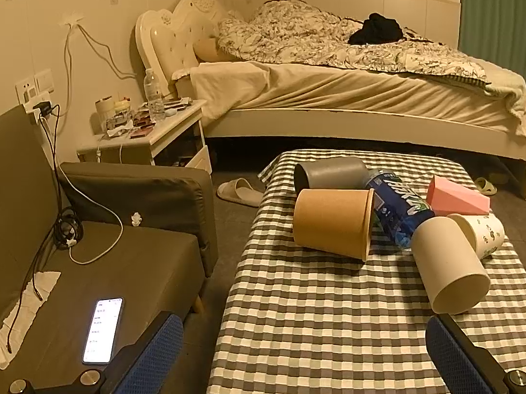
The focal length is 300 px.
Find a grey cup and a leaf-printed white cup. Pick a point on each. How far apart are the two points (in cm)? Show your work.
Grey cup: at (329, 173), depth: about 41.0 cm
Leaf-printed white cup: at (484, 234), depth: about 31.6 cm
Offset in the image plane: about 20.3 cm
Depth offset = 41.0 - 31.6 = 9.4 cm
Straight-line distance = sqrt(offset in the image plane^2 + depth offset^2) = sqrt(20.3^2 + 9.4^2) = 22.4 cm
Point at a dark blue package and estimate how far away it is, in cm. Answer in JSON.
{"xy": [394, 205], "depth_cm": 35.9}
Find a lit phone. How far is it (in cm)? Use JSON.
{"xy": [103, 330], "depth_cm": 48.1}
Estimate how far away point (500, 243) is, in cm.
33.7
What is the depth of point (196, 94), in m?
1.26
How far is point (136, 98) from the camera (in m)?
1.21
